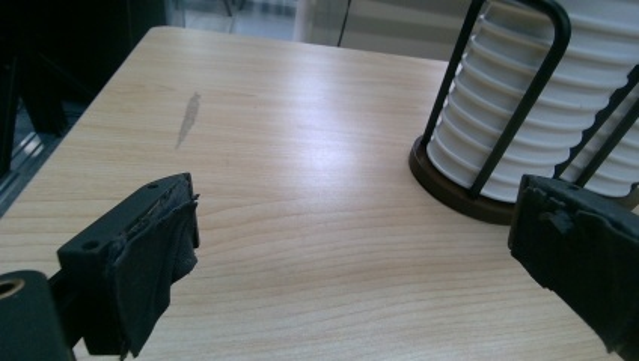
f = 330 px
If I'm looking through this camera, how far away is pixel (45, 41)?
44.5 inches

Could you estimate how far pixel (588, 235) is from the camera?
2.7 inches

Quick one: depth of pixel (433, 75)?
18.3 inches

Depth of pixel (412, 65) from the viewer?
19.4 inches

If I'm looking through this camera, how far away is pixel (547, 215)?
3.1 inches

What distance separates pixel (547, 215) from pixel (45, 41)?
60.6 inches

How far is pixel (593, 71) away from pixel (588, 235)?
5.6 inches

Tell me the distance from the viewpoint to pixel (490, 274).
7.3 inches

